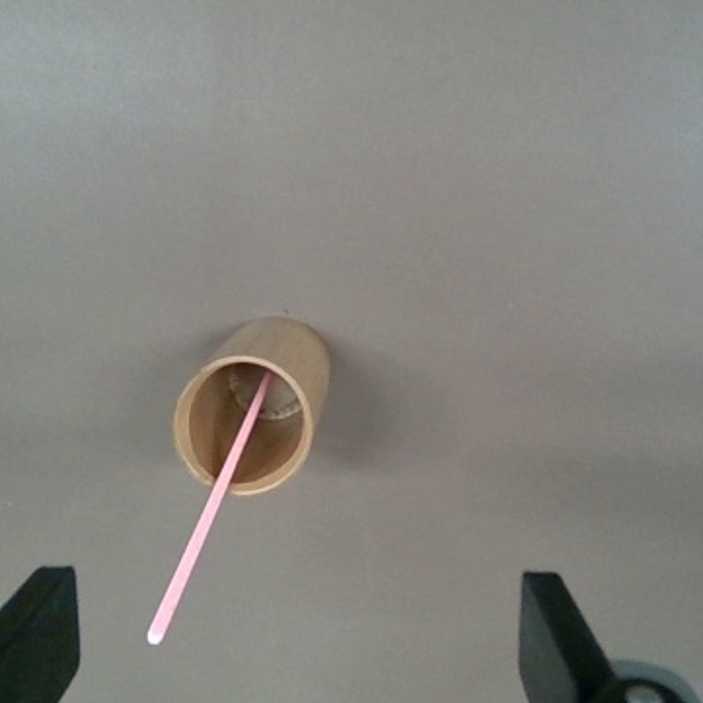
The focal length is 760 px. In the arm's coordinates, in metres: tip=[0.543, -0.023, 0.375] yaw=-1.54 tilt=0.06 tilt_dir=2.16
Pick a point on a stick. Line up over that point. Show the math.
Stick: pixel (178, 585)
Going straight down, the gripper lands at: (365, 319)
Gap right in the picture: about -0.085 m
Gap up in the picture: about -0.101 m
Picture right, in the arm's axes = (cos(yaw), sin(yaw)) = (cos(-1.54), sin(-1.54)) = (0.031, -1.000)
Picture up, in the arm's axes = (-sin(yaw), cos(yaw)) = (1.000, 0.031)
Move = gap right * picture right + gap up * picture up = -0.085 * (0.031, -1.000) + (-0.101) * (1.000, 0.031) = (-0.104, 0.082) m
Goal = tip + move = (0.543, -0.023) + (-0.104, 0.082) = (0.439, 0.059) m
Length of the move = sqrt((-0.104)^2 + 0.082^2) = 0.132 m
Lined up before moving (within 0.02 m)? 0.132 >= 0.02, so no
